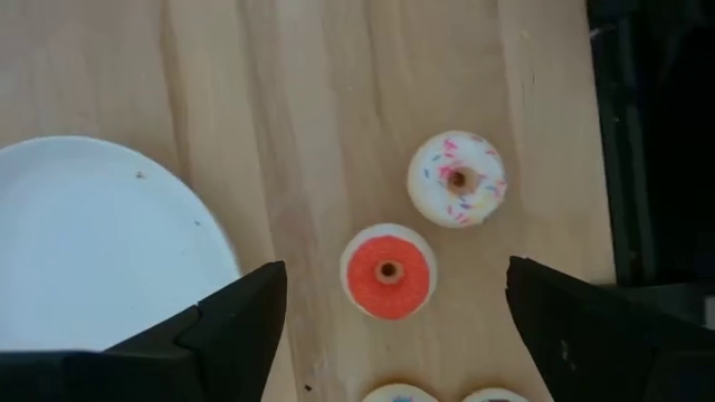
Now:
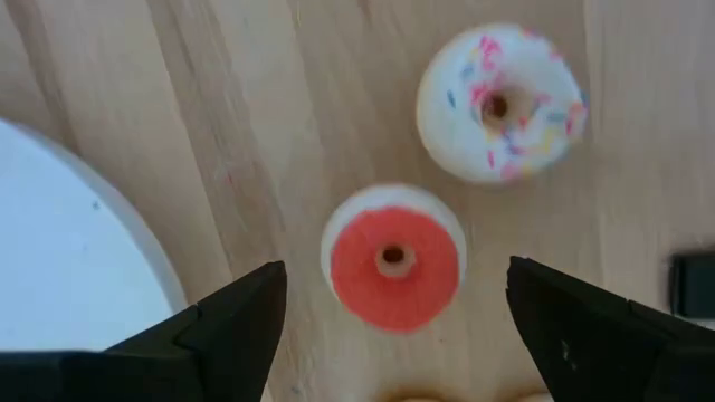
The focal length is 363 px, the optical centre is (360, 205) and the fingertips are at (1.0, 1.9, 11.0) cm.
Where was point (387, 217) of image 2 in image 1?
[385, 242]
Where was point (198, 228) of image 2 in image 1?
[260, 244]
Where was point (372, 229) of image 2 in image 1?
[375, 249]
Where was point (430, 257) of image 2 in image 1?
[412, 271]
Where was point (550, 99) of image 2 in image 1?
[487, 177]
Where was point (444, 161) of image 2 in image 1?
[422, 210]
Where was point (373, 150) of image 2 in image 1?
[381, 206]
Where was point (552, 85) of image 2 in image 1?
[487, 169]
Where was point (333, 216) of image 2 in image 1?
[350, 242]
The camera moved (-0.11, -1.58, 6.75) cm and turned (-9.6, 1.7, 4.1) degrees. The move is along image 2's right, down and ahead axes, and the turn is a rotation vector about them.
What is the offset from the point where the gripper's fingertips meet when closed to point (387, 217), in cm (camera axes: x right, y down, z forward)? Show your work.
In image 1: (385, 242)
Lens distortion: small
With the camera's turn undone = (385, 242) rotated by (9.6, -1.7, -4.1) degrees = (375, 180)
Parallax in y = 180 - 217 = -37 px
Pixels from centre = 180 - 205 = -25 px
Depth = (focal length × move down - pixels from centre × move ahead) / parallax = (363 × (-1.58) - (-25) × 6.75) / (-37) = (-573.54 - (-168.75)) / (-37) = -404.79 / (-37) = 10.9 cm
Right of the camera = (x - centre x) × depth / focal length = (387 - 360) × 10.9 / 363 = 0.8 cm
Down from the camera = (y - centre y) × depth / focal length = (217 - 205) × 10.9 / 363 = 0.4 cm
From the fingertips = (right, down, depth) - fingertips = (0.8, 0.4, 10.9) - (1.0, 1.9, 11.0) = (-0.2, -1.5, -0.1) cm
Between the fingers? maybe
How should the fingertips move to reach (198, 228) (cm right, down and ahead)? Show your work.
In image 1: (260, 244)
Lens distortion: small
With the camera's turn undone = (260, 244) rotated by (9.6, -1.7, -4.1) degrees = (250, 191)
Parallax in x = 250 - 198 = 52 px
Pixels from centre = 250 - 360 = -110 px
Depth = (focal length × move right - pixels from centre × move ahead) / parallax = (363 × (-0.11) - (-110) × 6.75) / 52 = (-39.93 - (-742.5)) / 52 = 702.57 / 52 = 13.5 cm
Right of the camera = (x - centre x) × depth / focal length = (198 - 360) × 13.5 / 363 = -6.0 cm
Down from the camera = (y - centre y) × depth / focal length = (228 - 205) × 13.5 / 363 = 0.9 cm
From the fingertips = (right, down, depth) - fingertips = (-6.0, 0.9, 13.5) - (1.0, 1.9, 11.0) = (-7.0, -1.0, 2.5) cm
Between the fingers? no
